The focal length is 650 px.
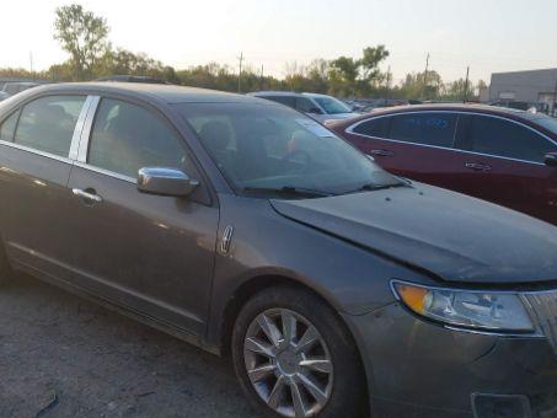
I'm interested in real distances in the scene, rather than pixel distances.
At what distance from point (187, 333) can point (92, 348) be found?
0.87 metres

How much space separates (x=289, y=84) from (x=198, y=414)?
59331mm

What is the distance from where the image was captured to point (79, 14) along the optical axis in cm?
6889

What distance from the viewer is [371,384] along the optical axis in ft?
9.36

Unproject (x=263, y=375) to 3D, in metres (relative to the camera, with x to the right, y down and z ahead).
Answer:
(-0.07, 0.84, 3.24)

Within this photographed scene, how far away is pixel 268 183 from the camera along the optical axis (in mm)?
3602

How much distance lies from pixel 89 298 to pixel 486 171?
453 centimetres

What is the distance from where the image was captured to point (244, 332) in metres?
3.29

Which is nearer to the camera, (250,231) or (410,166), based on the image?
(250,231)

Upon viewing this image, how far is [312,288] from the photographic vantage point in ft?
9.80

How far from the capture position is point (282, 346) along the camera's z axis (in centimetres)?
315

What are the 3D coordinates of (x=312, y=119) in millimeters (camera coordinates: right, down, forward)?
(247, -641, 4712)

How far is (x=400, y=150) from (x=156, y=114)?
14.0ft

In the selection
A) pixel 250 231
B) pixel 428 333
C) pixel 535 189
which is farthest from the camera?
pixel 535 189

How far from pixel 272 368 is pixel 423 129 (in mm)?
4983

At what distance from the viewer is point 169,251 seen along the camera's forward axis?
3570mm

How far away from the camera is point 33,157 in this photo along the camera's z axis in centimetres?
443

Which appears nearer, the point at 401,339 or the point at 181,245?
the point at 401,339

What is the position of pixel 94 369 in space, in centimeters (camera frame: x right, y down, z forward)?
(-110, 96, 378)

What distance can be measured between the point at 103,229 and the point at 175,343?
918mm

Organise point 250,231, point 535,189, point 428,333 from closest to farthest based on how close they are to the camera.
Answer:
1. point 428,333
2. point 250,231
3. point 535,189

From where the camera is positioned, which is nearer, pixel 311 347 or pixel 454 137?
pixel 311 347

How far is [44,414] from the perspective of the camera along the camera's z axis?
10.6 ft
